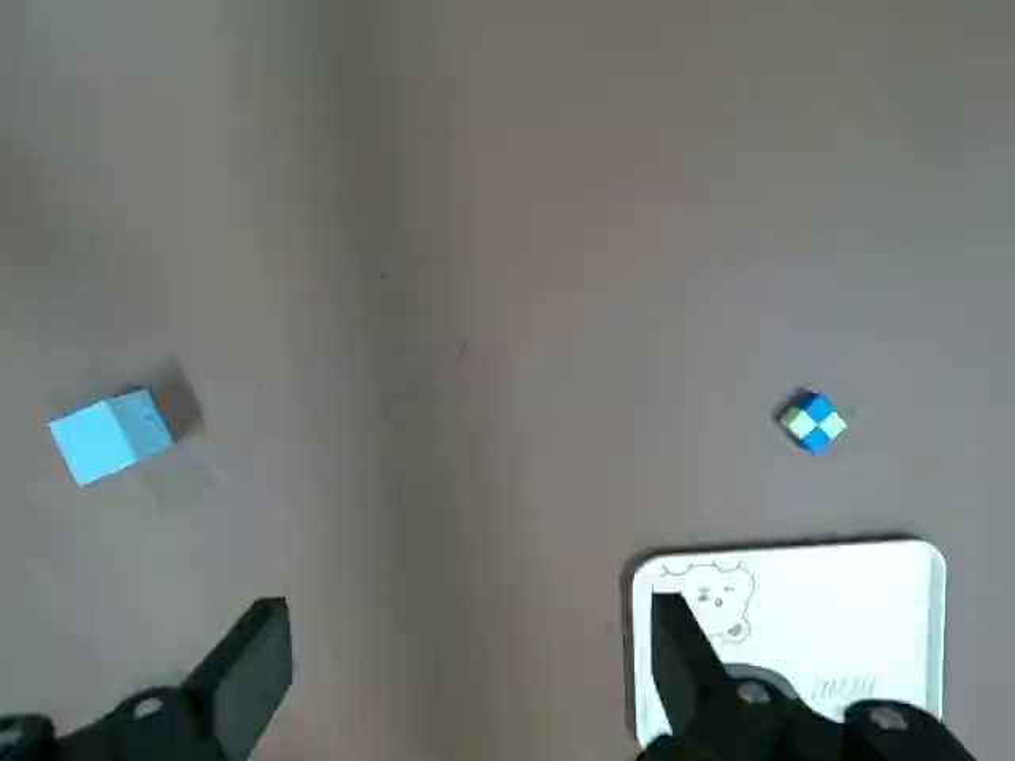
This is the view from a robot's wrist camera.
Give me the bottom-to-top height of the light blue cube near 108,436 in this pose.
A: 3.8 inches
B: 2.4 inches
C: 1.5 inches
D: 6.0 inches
B
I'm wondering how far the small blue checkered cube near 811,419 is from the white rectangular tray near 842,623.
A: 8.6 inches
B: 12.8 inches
A
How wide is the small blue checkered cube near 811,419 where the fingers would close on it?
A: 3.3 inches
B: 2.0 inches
B
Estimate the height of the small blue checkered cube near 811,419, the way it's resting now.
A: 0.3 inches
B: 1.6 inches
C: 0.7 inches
C
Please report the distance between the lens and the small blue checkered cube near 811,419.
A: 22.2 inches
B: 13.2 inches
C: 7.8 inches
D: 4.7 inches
A
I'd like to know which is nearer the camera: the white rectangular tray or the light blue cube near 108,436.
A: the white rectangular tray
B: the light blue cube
B
